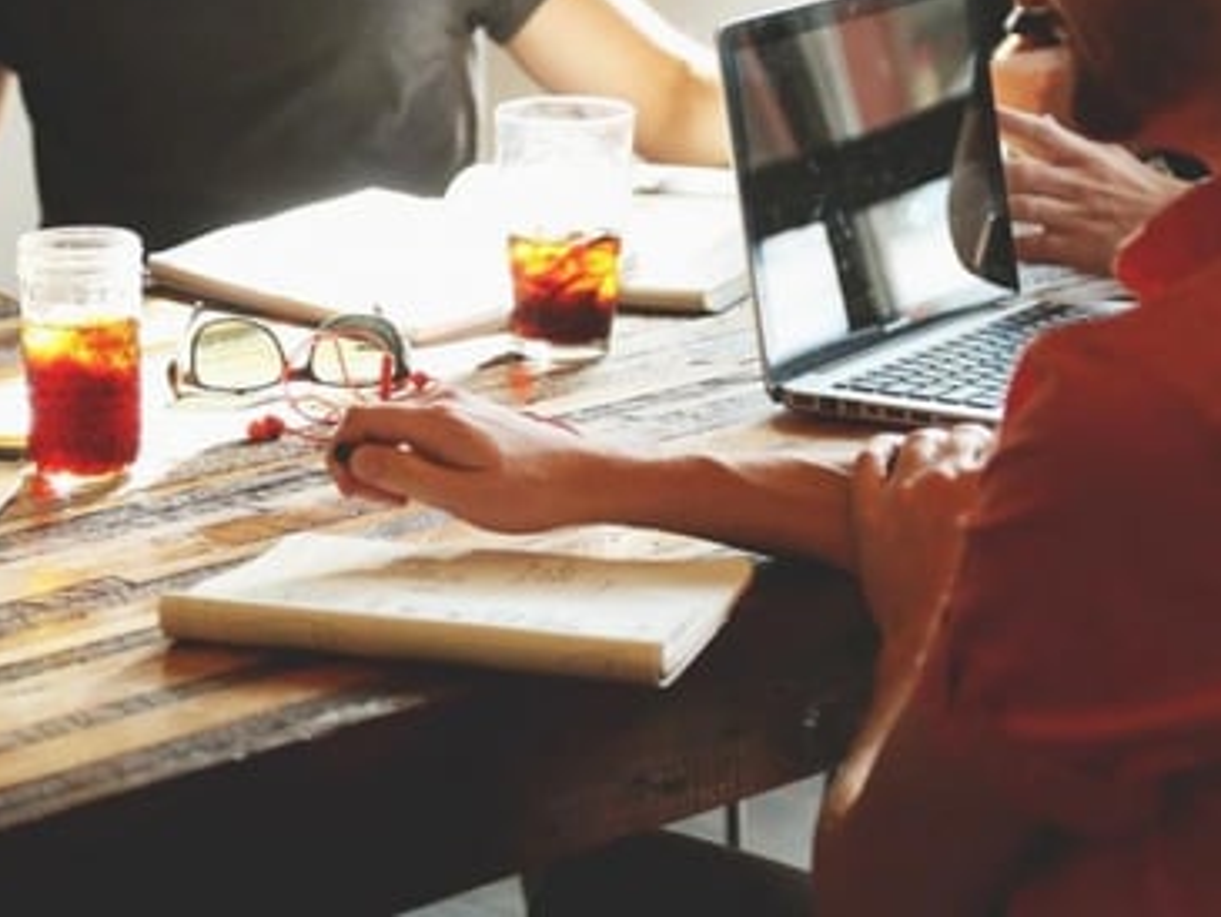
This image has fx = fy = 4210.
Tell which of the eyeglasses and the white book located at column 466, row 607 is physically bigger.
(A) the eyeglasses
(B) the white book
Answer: B
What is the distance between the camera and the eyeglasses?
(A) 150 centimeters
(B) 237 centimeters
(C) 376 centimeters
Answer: B
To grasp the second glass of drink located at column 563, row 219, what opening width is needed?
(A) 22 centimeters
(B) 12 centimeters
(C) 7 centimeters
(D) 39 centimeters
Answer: C
